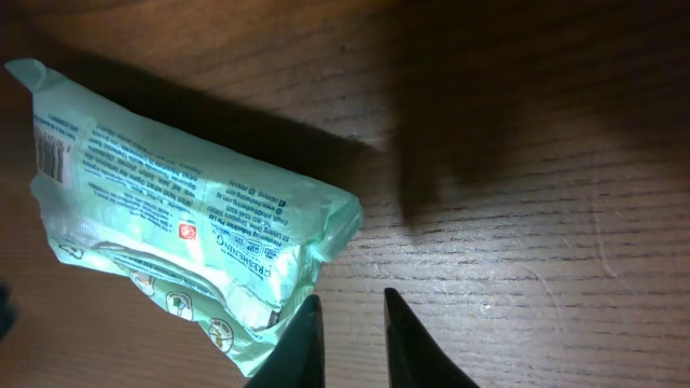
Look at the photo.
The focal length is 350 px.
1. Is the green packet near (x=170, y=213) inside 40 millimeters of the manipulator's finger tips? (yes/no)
No.
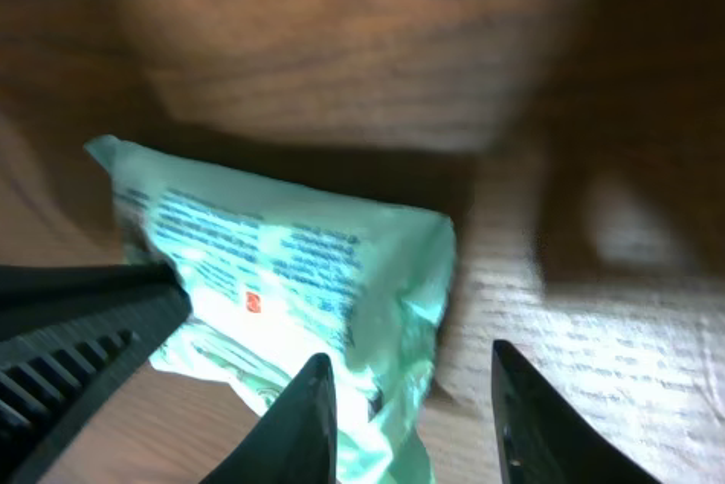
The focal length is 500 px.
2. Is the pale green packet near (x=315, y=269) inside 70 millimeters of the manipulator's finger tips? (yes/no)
Yes.
